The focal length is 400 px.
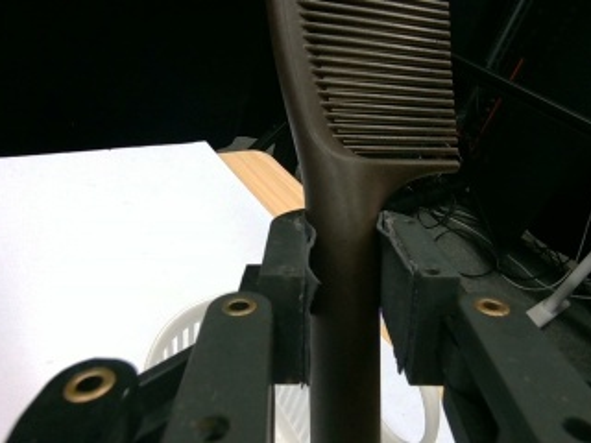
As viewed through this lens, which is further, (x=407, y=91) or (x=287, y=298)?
(x=407, y=91)

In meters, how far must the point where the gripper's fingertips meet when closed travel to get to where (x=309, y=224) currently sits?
0.019

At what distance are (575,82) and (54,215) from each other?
1.544 meters

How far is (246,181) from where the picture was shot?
0.505 metres

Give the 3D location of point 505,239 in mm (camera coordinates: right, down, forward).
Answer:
(826, 69, 1547)

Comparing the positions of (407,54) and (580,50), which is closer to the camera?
(407,54)

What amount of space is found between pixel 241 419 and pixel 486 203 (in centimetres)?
181.8

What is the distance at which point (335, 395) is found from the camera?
0.094 m

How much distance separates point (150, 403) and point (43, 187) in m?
0.400

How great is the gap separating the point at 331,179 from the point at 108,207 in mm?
352

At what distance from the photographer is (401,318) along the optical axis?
7.9 centimetres

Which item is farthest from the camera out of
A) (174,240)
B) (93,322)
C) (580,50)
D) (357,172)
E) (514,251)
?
(514,251)

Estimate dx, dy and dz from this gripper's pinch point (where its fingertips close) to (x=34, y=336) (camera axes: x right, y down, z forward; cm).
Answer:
(-18.7, 7.1, 16.0)

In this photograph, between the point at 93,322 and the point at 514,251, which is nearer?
the point at 93,322

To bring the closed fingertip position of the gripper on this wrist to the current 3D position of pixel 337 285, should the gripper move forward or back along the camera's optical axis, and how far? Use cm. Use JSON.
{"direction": "back", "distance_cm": 1.8}

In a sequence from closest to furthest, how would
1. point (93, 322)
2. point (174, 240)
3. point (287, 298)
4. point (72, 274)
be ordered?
point (287, 298) < point (93, 322) < point (72, 274) < point (174, 240)

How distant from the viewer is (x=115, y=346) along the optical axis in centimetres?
28.1

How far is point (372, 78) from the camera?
9.8 cm

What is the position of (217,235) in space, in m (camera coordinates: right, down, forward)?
(-0.077, 0.014, 0.398)

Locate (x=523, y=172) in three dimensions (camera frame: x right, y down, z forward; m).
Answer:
(0.859, -0.184, 1.473)

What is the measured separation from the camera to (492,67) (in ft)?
5.309

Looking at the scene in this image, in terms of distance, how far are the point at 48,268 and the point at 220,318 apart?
31.1 centimetres

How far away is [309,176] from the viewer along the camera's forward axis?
9.6 centimetres

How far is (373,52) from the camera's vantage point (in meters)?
0.097

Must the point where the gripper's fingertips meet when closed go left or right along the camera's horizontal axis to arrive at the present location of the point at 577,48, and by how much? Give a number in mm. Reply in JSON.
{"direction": "right", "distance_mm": 935}

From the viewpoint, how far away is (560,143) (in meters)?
1.314
